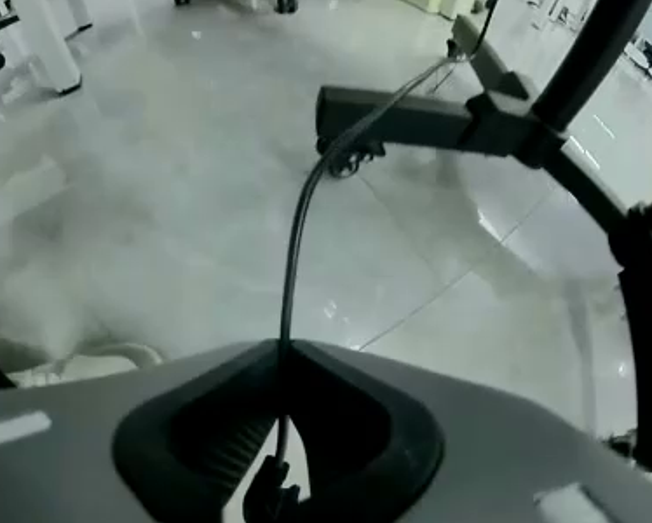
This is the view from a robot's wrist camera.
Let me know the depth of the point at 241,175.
about 0.300 m
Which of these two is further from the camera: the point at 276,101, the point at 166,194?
the point at 276,101
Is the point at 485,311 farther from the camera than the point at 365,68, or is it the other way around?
the point at 365,68
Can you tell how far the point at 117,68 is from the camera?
about 0.344 m
